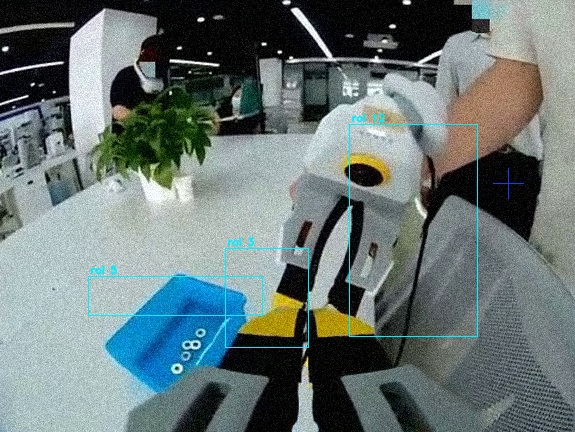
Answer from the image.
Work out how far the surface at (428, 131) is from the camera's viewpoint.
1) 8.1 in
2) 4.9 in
2

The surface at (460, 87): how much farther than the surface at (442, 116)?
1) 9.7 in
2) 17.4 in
2

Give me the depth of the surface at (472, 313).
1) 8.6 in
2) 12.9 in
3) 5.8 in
1

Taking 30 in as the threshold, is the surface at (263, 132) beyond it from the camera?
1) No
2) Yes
2

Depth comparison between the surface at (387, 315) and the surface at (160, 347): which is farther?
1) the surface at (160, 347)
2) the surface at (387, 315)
2

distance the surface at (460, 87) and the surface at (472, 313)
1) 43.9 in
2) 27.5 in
2

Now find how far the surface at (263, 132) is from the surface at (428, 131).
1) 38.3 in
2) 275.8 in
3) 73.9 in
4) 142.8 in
3

